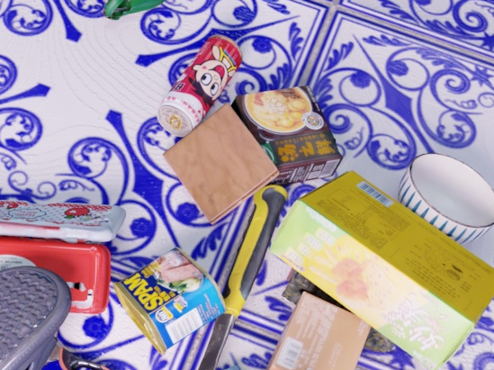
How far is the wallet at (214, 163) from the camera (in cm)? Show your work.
Edge pixels: (194, 129), (246, 199)
Physical size parallel to the image plane: about 10.3 cm
Apparent size = sqrt((246 - 194)^2 + (199 - 129)^2) = 87 px
Focal length: about 830 px
Distance from the camera = focal length * physical size / apparent size = 830 * 10.3 / 87 = 98.3 cm
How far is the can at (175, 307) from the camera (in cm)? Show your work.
Edge pixels: (133, 322), (207, 273)
Physical size parallel to the image plane: about 9.3 cm
Apparent size = sqrt((207 - 133)^2 + (322 - 273)^2) = 89 px
Distance from the camera = focal length * physical size / apparent size = 830 * 9.3 / 89 = 86.7 cm
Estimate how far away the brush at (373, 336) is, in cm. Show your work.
Edge pixels: (287, 278), (391, 351)
Physical size parallel to the image plane: about 13.9 cm
Apparent size = sqrt((391 - 287)^2 + (351 - 278)^2) = 127 px
Distance from the camera = focal length * physical size / apparent size = 830 * 13.9 / 127 = 90.8 cm
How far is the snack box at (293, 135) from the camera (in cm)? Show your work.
Edge pixels: (265, 90), (315, 179)
Physical size parallel to the image plane: about 12.3 cm
Apparent size = sqrt((315 - 265)^2 + (179 - 90)^2) = 102 px
Distance from the camera = focal length * physical size / apparent size = 830 * 12.3 / 102 = 100.1 cm
